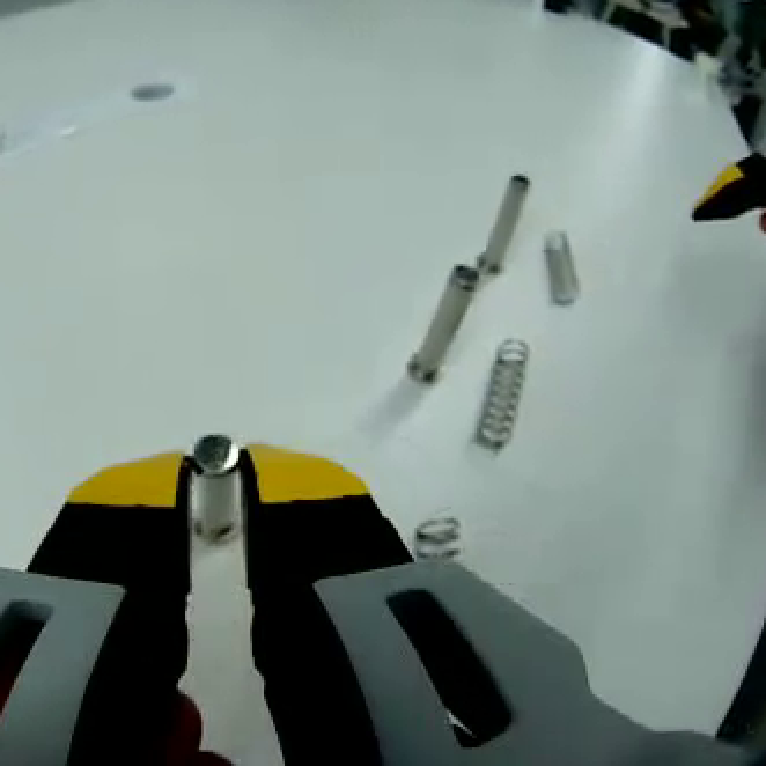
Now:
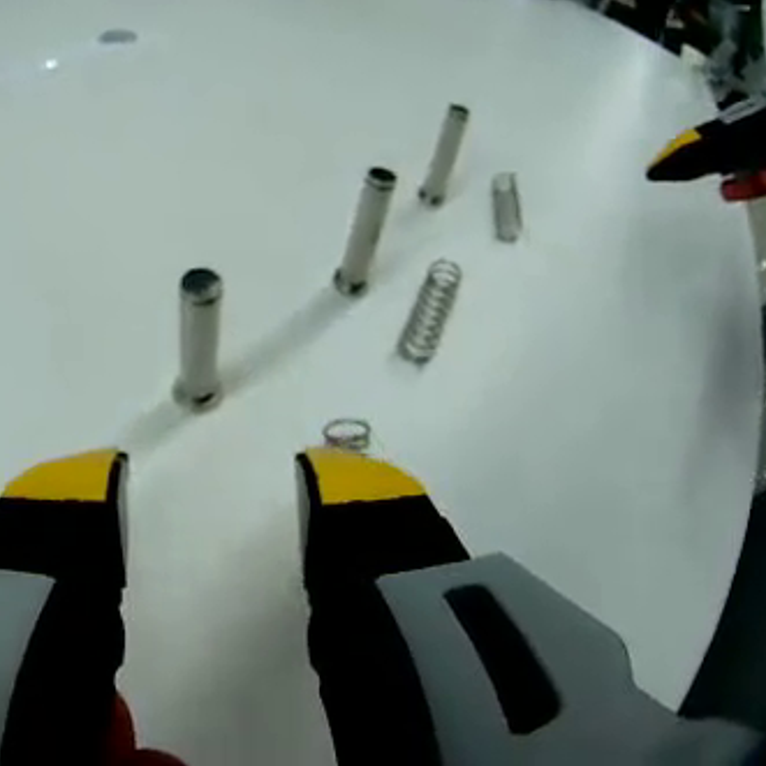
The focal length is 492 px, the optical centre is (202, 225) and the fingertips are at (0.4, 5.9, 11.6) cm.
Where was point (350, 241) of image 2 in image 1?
[429, 333]
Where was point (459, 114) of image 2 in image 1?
[519, 184]
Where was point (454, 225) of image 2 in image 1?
[514, 294]
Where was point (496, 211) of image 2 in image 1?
[551, 273]
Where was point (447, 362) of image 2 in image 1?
[520, 440]
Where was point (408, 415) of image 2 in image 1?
[489, 503]
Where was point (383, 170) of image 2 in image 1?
[465, 268]
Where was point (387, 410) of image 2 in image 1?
[471, 501]
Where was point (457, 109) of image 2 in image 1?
[517, 180]
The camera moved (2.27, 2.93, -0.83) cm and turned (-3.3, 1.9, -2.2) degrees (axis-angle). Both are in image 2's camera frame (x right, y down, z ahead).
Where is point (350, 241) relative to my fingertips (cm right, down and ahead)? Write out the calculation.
Match in image 1: (429, 333)
Lens distortion: too large to triangulate
Estimated depth: about 19.0 cm
Right of the camera: about 5.9 cm
Down from the camera: about 0.7 cm
Offset = (right, down, depth) - fingertips = (5.9, 0.7, 19.0) - (0.4, 5.9, 11.6) = (5.5, -5.2, 7.4) cm
Would the fingertips close on that exact spot? no
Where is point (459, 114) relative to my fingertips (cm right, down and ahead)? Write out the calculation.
Match in image 1: (519, 184)
Lens distortion: too large to triangulate
Estimated depth: about 21.9 cm
Right of the camera: about 12.9 cm
Down from the camera: about -5.6 cm
Offset = (right, down, depth) - fingertips = (12.9, -5.6, 21.9) - (0.4, 5.9, 11.6) = (12.5, -11.5, 10.3) cm
Would the fingertips close on that exact spot? no
